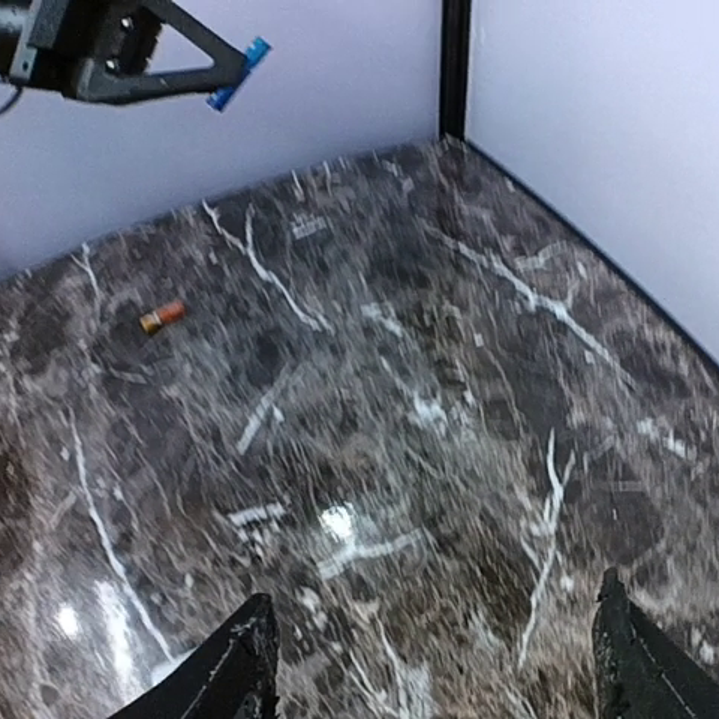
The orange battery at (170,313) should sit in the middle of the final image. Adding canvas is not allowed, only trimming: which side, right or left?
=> Right.
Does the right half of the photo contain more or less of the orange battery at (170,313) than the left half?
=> Less.
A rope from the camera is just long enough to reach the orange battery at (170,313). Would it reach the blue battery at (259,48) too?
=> Yes.
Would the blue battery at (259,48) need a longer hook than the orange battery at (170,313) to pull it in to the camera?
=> No.
